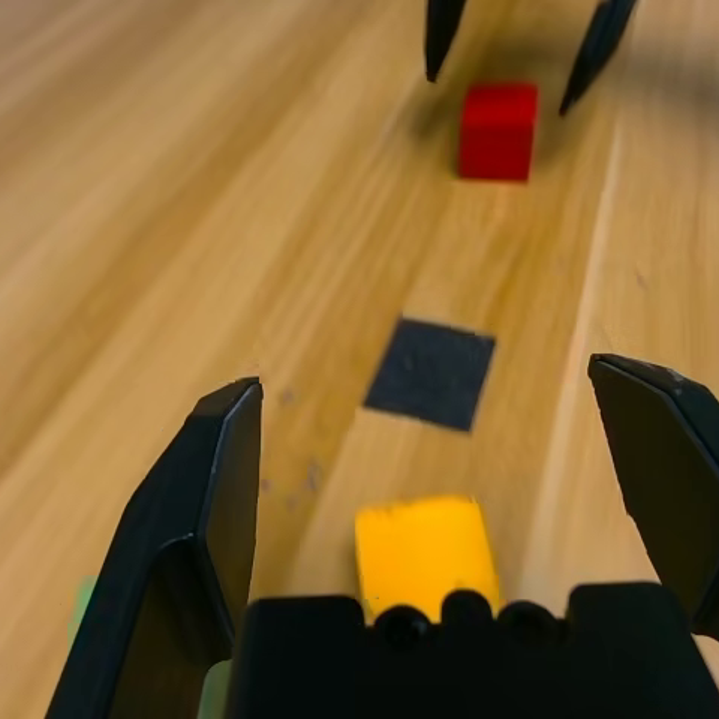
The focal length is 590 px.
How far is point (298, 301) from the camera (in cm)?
30.6
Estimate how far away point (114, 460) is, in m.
0.258
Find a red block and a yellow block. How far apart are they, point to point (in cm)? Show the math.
Red block: pixel (499, 129), depth ≈ 32.5 cm
Yellow block: pixel (426, 551), depth ≈ 18.1 cm
Gap in the image plane ≈ 19.5 cm
Depth gap = 32.5 − 18.1 = 14.4 cm
Straight-line distance = √(gap in the image plane² + depth gap²) = √(19.5² + 14.4²) = 24.2 cm
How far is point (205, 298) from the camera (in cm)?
31.2
